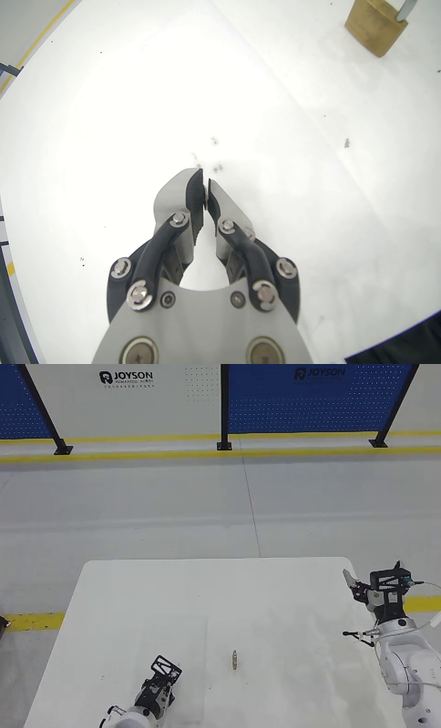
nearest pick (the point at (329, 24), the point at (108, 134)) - The point at (329, 24)
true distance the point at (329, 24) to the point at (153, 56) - 18.8 centimeters
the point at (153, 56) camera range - 19.2 centimeters
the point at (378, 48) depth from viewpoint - 12.1 centimeters
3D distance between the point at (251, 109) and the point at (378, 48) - 11.7 centimeters
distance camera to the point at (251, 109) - 15.3 centimeters
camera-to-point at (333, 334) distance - 12.0 centimeters
